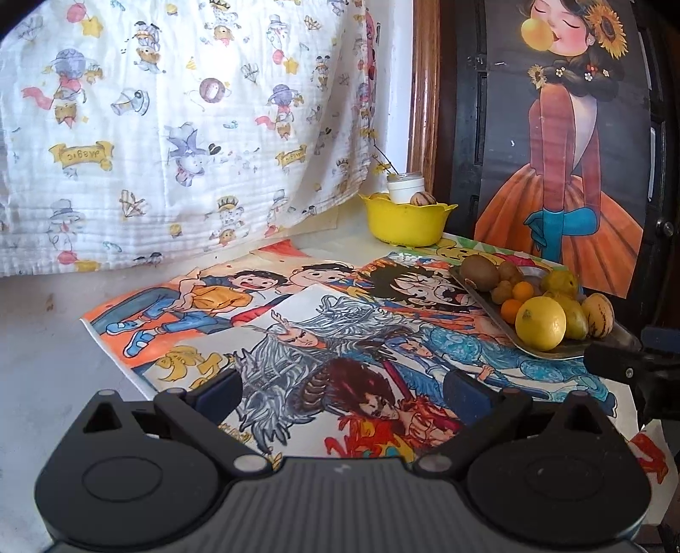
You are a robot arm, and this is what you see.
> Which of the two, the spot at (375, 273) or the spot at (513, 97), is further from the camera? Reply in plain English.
Checking the spot at (375, 273) against the spot at (513, 97), the farther from the camera turns out to be the spot at (513, 97).
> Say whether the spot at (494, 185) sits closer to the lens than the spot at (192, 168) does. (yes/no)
No
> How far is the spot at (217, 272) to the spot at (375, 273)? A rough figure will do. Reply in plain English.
A string stretched from the spot at (217, 272) to the spot at (375, 273) would measure 236 mm.
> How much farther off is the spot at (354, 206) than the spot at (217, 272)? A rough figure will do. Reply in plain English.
Subtracting the depth of the spot at (217, 272) from that of the spot at (354, 206) gives 296 mm.
